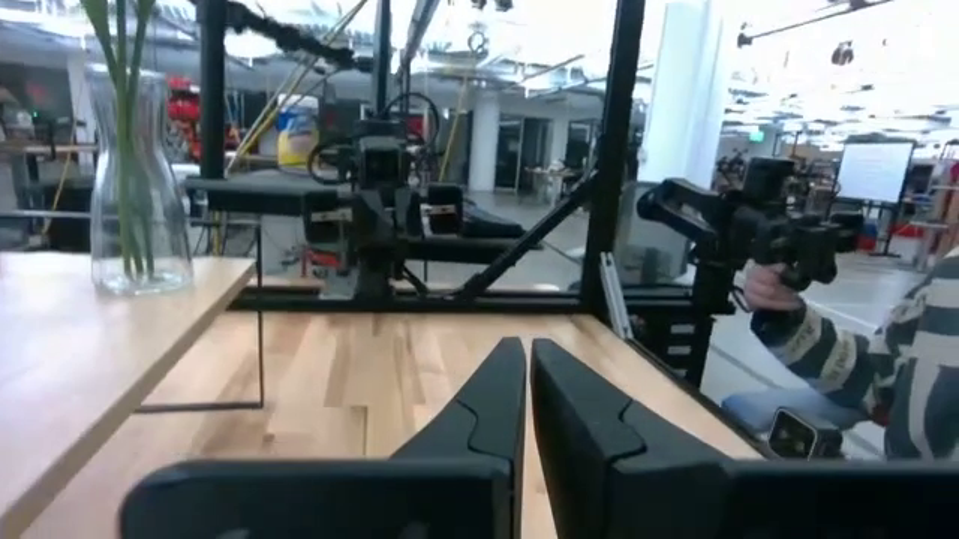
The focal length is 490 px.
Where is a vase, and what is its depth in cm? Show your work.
Position in the image: (138, 217)
Edges: (133, 96), (142, 292)
Size in the image = sqrt((142 - 133)**2 + (292 - 96)**2) = 196 px
True size ~ 12.6 cm
Depth = focal length * true size / size in the image = 490 * 12.6 / 196 = 31.5 cm
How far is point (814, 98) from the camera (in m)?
3.829
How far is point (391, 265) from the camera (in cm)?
73.6
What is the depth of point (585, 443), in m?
0.066
